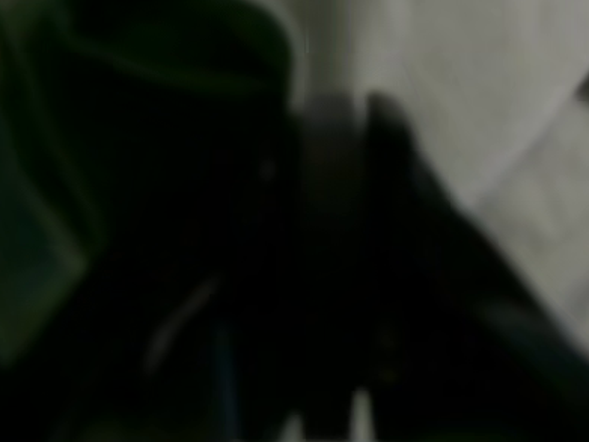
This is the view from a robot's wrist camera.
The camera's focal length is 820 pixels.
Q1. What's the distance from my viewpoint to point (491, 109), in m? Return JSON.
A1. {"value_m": 0.212}

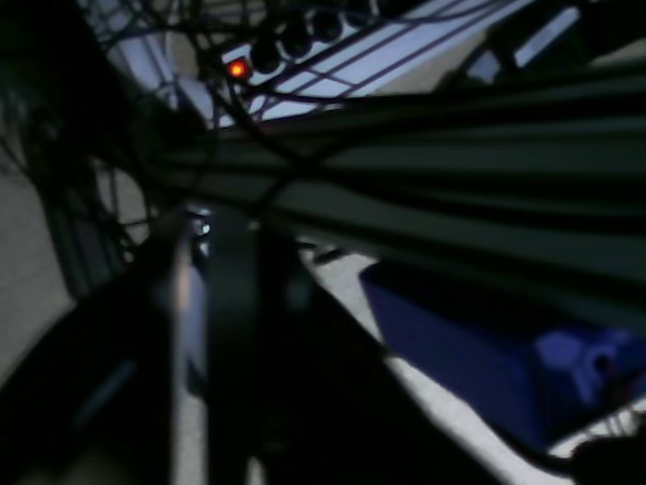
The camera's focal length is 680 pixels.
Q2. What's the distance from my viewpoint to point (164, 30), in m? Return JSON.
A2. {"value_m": 0.756}

